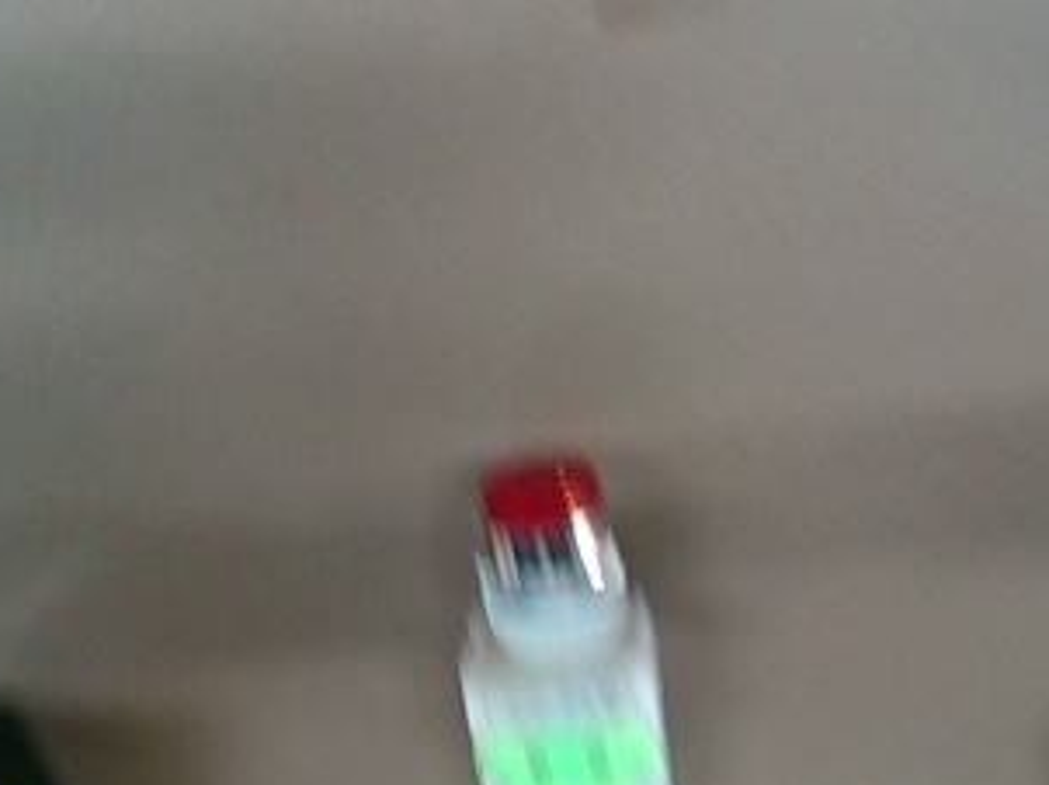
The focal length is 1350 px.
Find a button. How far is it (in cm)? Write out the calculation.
Pixel: (564, 692)
Edge pixels: (459, 679), (659, 655)
Size in pixels = √((659 - 459)² + (679 - 655)²) = 201 px
Actual size ≈ 3.9 cm
Distance = focal length × actual size / size in pixels = 1350 × 3.9 / 201 = 26.2 cm
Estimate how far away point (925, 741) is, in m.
0.291
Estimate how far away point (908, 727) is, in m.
0.290
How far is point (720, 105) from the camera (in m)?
0.253
